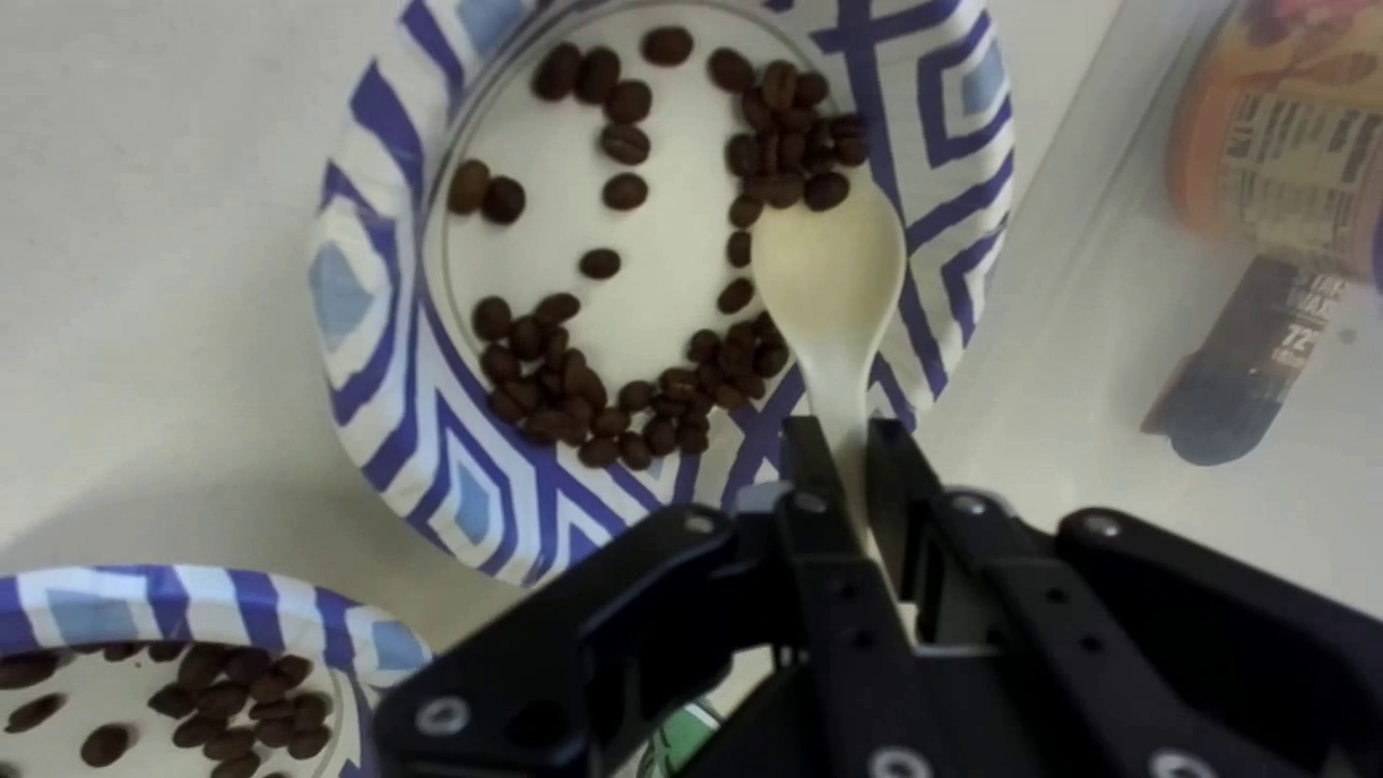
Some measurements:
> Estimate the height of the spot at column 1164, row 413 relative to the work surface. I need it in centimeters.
2.4
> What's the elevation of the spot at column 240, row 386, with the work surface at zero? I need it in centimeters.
0.0
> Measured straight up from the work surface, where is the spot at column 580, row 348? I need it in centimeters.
0.0
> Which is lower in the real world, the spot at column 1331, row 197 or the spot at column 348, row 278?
spot at column 348, row 278
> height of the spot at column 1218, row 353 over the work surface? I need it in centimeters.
3.0
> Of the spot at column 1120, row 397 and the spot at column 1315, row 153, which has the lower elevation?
spot at column 1120, row 397
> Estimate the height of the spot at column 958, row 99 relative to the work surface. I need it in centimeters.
3.1
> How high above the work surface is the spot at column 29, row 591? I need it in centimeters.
3.7
